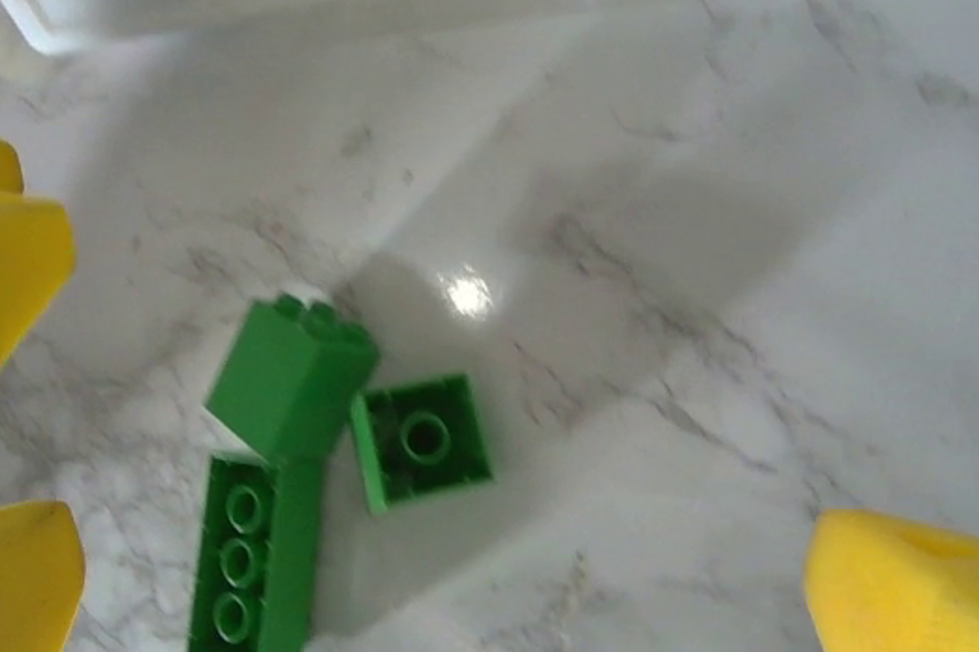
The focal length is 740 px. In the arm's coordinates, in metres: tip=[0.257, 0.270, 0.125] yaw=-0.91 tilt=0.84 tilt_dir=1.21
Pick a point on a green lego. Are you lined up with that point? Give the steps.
Green lego: pixel (416, 433)
Where the gripper would land if lowered straight down: (667, 500)
Error right in the picture ≈ -0.063 m
Error up in the picture ≈ 0.016 m
Picture right, in the arm's axes = (cos(yaw), sin(yaw)) = (cos(-0.91), sin(-0.91)) = (0.614, -0.790)
Picture up, in the arm's axes = (-sin(yaw), cos(yaw)) = (0.790, 0.614)
Move = error right · picture right + error up · picture up = -0.063 · (0.614, -0.790) + 0.016 · (0.790, 0.614) = (-0.026, 0.060) m
Target = tip + move = (0.257, 0.270) + (-0.026, 0.060) = (0.231, 0.330) m
Distance to move = √((-0.026)² + 0.060²) = 0.065 m
Lined up (within 0.02 m)? 0.065 ≥ 0.02, so no
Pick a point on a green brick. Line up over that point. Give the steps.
Green brick: pixel (295, 371)
Where the gripper would land if lowered straight down: (667, 500)
Error right in the picture ≈ -0.095 m
Error up in the picture ≈ 0.034 m
Picture right, in the arm's axes = (cos(yaw), sin(yaw)) = (cos(-0.91), sin(-0.91)) = (0.614, -0.790)
Picture up, in the arm's axes = (-sin(yaw), cos(yaw)) = (0.790, 0.614)
Move = error right · picture right + error up · picture up = -0.095 · (0.614, -0.790) + 0.034 · (0.790, 0.614) = (-0.031, 0.096) m
Target = tip + move = (0.257, 0.270) + (-0.031, 0.096) = (0.226, 0.366) m
Distance to move = √((-0.031)² + 0.096²) = 0.101 m
Lined up before moving (within 0.02 m)? 0.101 ≥ 0.02, so no
